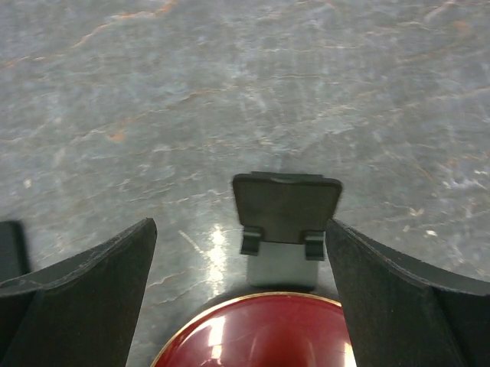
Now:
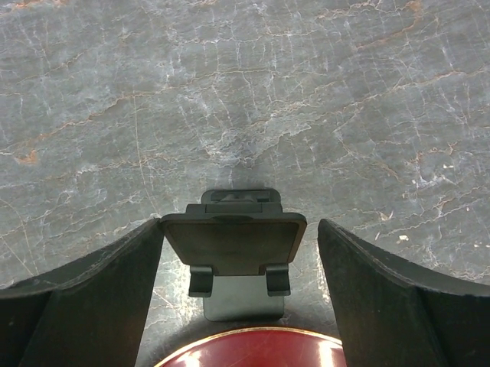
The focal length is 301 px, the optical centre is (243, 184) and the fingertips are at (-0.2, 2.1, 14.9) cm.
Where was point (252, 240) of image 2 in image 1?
[297, 202]
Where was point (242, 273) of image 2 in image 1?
[285, 240]
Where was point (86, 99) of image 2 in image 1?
[166, 92]
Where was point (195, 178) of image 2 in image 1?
[248, 163]
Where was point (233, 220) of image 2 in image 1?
[286, 182]
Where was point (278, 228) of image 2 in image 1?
[320, 192]
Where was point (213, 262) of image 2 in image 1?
[263, 224]
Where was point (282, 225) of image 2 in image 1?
[324, 189]
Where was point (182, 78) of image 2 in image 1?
[245, 79]
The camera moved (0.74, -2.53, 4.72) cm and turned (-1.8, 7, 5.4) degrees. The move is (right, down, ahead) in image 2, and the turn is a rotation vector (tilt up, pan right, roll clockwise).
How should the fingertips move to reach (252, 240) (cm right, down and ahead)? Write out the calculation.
Same point in image 1: (297, 202)
Lens distortion: small
With the camera's turn undone = (297, 202) rotated by (1.8, -7, -5.4) degrees = (261, 189)
Disparity in y = 189 - 240 = -51 px
Pixels from centre = 189 - 184 = 5 px
Depth = (focal length * move down - pixels from centre * move ahead) / disparity = (301 * (-2.53) - 5 * 4.72) / (-51) = (-761.53 - 23.6) / (-51) = -785.13 / (-51) = 15.4 cm
Right of the camera = (x - centre x) * depth / focal length = (252 - 243) * 15.4 / 301 = 0.5 cm
Down from the camera = (y - centre y) * depth / focal length = (240 - 184) * 15.4 / 301 = 2.9 cm
From the fingertips = (right, down, depth) - fingertips = (0.5, 2.9, 15.4) - (-0.2, 2.1, 14.9) = (0.7, 0.8, 0.5) cm
Between the fingers? yes
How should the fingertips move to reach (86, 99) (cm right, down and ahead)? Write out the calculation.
Same point in image 1: (166, 92)
Lens distortion: small
With the camera's turn undone = (166, 92) rotated by (1.8, -7, -5.4) degrees = (115, 87)
Disparity in x = 115 - 86 = 29 px
Pixels from centre = 115 - 243 = -128 px
Depth = (focal length * move right - pixels from centre * move ahead) / disparity = (301 * 0.74 - (-128) * 4.72) / 29 = (222.74 - (-604.16)) / 29 = 826.9 / 29 = 28.5 cm
Right of the camera = (x - centre x) * depth / focal length = (86 - 243) * 28.5 / 301 = -14.9 cm
Down from the camera = (y - centre y) * depth / focal length = (99 - 184) * 28.5 / 301 = -8.0 cm
From the fingertips = (right, down, depth) - fingertips = (-14.9, -8.0, 28.5) - (-0.2, 2.1, 14.9) = (-14.7, -10.1, 13.6) cm
Between the fingers? no
